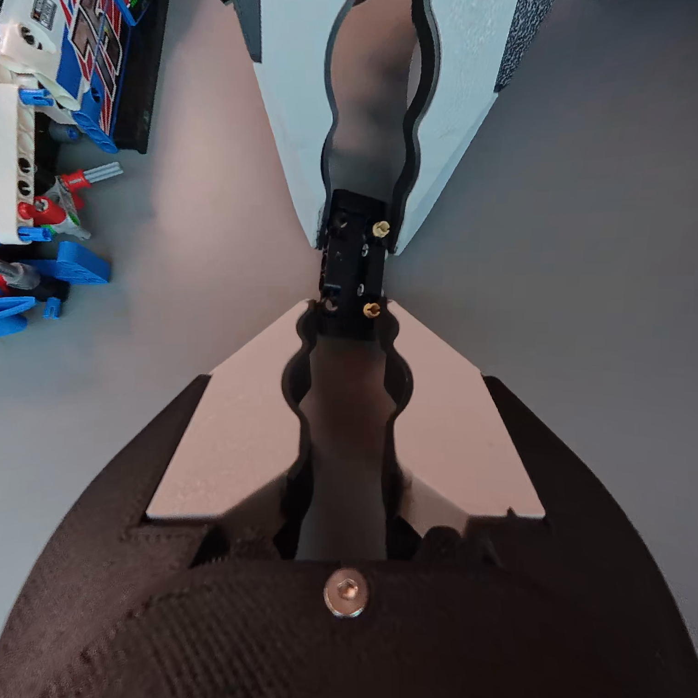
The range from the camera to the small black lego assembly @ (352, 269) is 14.3 cm.
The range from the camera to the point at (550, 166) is 16.9 cm.
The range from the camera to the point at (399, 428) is 8.1 cm.
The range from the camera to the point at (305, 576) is 5.3 cm.
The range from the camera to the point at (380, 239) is 14.6 cm.
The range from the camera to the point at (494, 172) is 16.8 cm.
